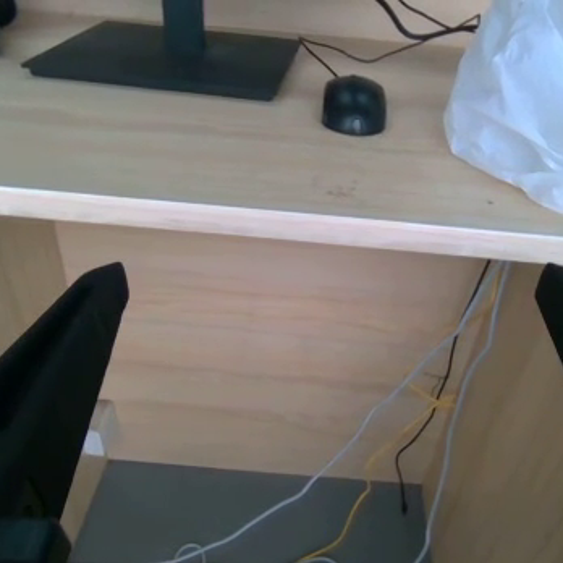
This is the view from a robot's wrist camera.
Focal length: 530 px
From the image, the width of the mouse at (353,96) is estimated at 0.05 meters.
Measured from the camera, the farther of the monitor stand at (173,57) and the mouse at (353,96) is the monitor stand.
